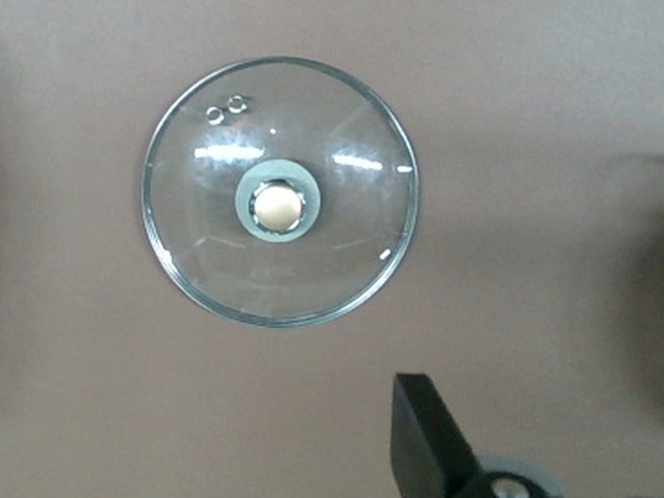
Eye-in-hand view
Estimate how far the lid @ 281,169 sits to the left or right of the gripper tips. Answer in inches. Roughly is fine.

right by 2

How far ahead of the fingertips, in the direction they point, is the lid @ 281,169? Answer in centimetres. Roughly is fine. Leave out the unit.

41

